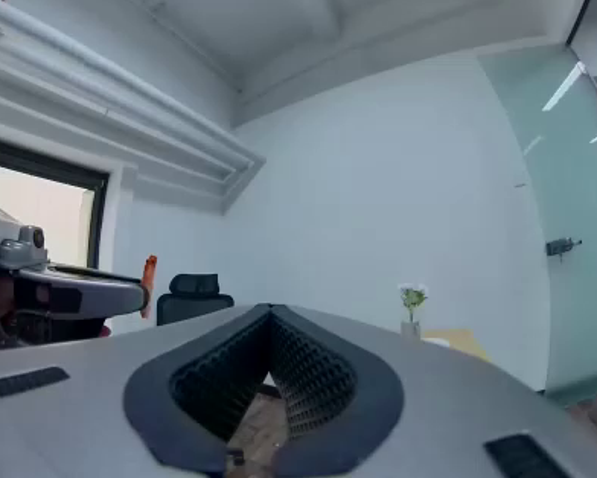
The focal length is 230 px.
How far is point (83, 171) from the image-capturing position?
117.1 centimetres

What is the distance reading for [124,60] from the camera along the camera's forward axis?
1.132 meters

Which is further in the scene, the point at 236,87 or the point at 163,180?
the point at 236,87

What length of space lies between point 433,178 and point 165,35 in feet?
8.493

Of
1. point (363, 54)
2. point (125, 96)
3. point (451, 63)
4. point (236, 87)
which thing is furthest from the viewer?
point (236, 87)

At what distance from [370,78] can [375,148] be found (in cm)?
62.9

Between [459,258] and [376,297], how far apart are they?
562 mm

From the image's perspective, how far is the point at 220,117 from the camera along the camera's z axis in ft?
6.707

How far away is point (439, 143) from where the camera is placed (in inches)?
51.96

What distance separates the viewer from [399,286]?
3.742 ft

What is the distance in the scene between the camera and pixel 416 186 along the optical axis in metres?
1.392

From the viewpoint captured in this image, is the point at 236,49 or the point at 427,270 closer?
the point at 427,270

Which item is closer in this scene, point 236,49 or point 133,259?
point 133,259

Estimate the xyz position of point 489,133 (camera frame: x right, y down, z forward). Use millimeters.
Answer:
(1259, -625, 1166)

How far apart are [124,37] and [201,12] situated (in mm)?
775

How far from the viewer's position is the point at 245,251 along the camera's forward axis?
1.971 meters

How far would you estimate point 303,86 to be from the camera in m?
1.958

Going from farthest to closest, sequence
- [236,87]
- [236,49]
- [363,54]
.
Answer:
[236,87] > [236,49] > [363,54]

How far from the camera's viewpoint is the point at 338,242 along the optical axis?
1.615 m

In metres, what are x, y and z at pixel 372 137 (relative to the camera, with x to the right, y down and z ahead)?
(0.546, -0.714, 1.523)

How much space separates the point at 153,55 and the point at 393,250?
2.450m

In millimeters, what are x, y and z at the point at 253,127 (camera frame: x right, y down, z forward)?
(-431, -1082, 2028)

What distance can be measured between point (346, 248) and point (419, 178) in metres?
0.672
